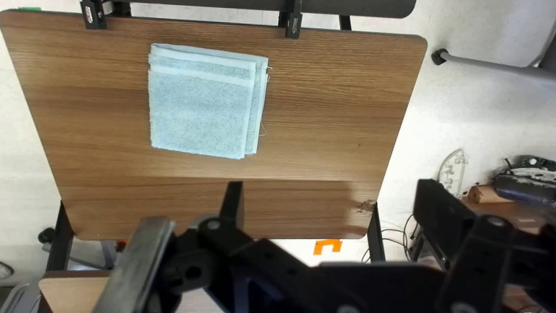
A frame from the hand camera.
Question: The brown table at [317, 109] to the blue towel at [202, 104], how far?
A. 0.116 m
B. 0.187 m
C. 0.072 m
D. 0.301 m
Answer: B

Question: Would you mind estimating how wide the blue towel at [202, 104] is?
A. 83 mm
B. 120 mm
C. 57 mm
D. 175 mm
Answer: D

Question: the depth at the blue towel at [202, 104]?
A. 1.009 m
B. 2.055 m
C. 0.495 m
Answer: C

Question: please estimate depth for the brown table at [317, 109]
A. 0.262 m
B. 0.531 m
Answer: B

